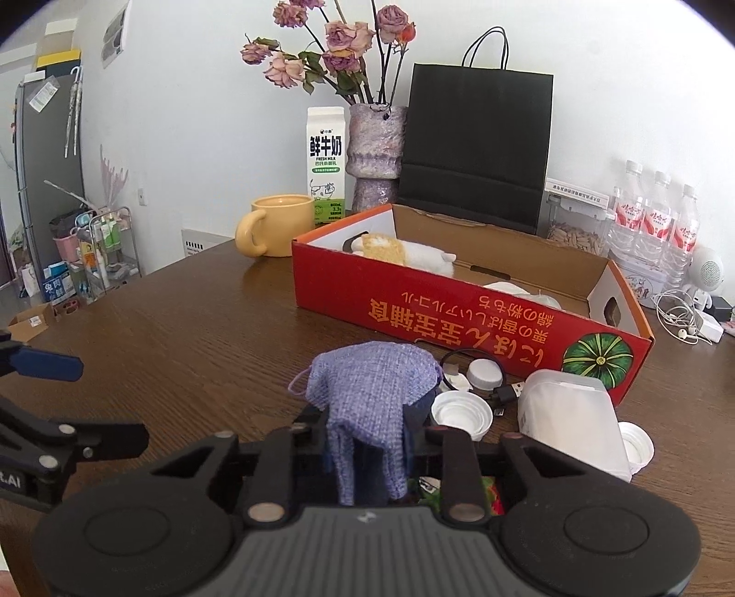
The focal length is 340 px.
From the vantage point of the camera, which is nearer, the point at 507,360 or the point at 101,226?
the point at 507,360

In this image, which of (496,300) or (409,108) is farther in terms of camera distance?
(409,108)

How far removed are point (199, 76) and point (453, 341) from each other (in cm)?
120.2

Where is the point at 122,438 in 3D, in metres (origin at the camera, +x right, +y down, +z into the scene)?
(-0.110, 0.048, 0.119)

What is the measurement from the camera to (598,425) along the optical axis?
0.16 metres

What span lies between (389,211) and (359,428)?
1.398ft

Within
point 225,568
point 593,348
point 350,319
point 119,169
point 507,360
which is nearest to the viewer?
point 225,568

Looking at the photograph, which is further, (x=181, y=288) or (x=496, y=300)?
(x=181, y=288)

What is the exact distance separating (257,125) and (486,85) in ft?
2.13

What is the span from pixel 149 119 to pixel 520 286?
1528mm

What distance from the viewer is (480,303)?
24.6 cm

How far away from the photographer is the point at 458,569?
0.134ft

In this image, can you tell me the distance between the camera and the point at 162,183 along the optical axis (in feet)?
3.71

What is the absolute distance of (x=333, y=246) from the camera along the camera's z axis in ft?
1.19

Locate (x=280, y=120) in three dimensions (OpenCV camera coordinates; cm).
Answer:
(-23.1, -55.5, 75.3)

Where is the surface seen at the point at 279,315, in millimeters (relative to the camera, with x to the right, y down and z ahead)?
(-89, -16, 331)

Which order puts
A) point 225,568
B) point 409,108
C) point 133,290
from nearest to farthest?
point 225,568
point 133,290
point 409,108

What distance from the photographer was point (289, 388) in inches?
9.53

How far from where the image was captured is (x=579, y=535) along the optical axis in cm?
4.3

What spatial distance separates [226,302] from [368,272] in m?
0.17

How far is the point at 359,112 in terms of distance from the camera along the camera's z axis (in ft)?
1.74

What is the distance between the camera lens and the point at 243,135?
0.83m

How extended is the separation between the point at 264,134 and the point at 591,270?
0.85 meters
